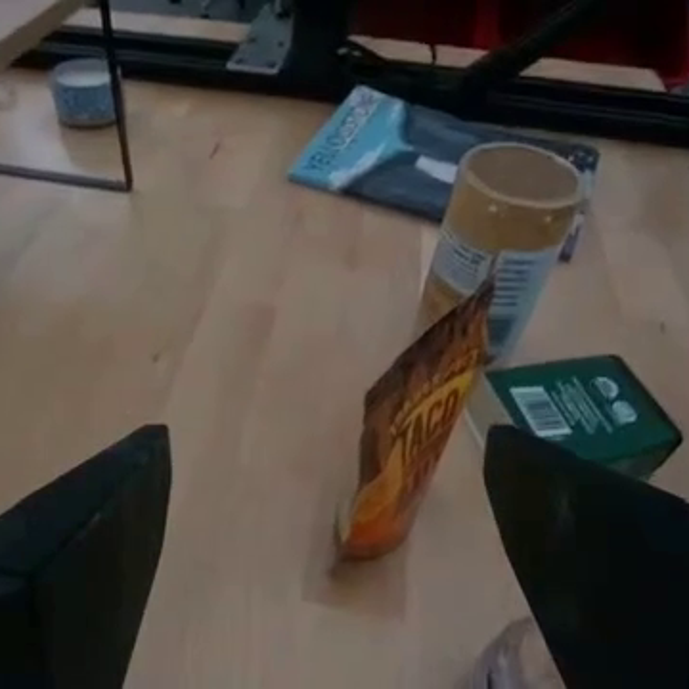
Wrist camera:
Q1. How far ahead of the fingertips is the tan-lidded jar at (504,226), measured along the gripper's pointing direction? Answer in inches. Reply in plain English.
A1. In the gripper's forward direction, the gap from the tips to the tan-lidded jar at (504,226) measures 7.3 in.

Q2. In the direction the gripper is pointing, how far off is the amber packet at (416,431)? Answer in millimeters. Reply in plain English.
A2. The remaining forward travel before the fingers are even with the amber packet at (416,431) is 99 mm.

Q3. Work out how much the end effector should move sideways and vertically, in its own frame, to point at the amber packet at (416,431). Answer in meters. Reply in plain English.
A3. The alignment correction needed for the amber packet at (416,431) in the gripper's frame is 0.039 m to the right and 0.046 m down.

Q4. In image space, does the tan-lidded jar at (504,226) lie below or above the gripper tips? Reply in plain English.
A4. The tan-lidded jar at (504,226) appears above the gripper tips in the image.

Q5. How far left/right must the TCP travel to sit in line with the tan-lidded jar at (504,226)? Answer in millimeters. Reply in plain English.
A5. The lateral shift required before the jaws line up with the tan-lidded jar at (504,226) is 93 mm to the right.

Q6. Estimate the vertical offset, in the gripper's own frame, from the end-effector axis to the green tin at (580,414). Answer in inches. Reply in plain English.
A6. The up/down move of the end effector in its own frame that lines it up with the green tin at (580,414) is 2.9 in down.

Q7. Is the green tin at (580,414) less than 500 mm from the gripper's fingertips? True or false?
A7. True.

